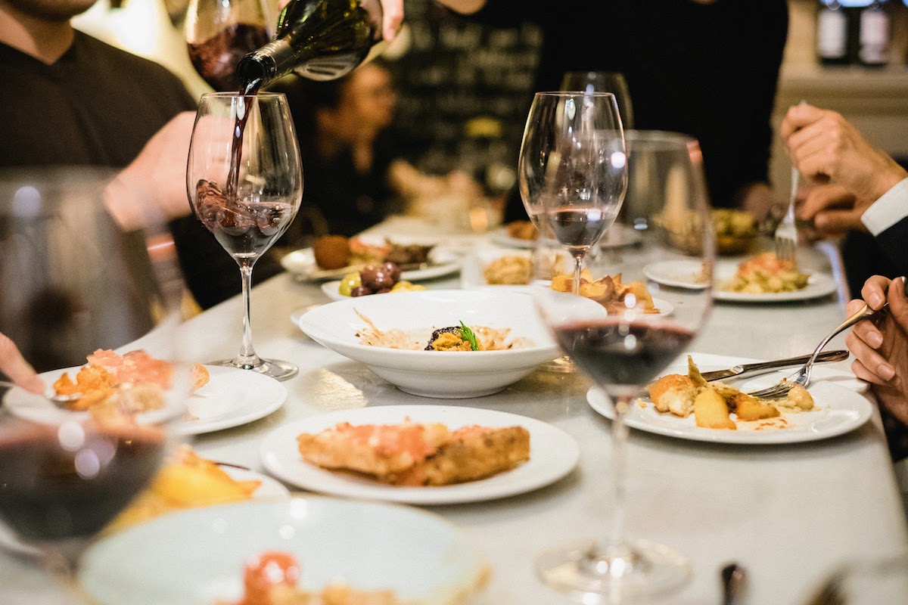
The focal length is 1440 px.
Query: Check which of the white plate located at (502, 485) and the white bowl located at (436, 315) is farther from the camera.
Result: the white bowl
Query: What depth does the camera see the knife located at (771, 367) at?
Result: 43.7 inches
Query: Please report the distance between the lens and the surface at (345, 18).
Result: 55.0 inches
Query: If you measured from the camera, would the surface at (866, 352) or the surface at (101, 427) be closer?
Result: the surface at (101, 427)
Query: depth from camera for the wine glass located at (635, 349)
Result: 32.2 inches
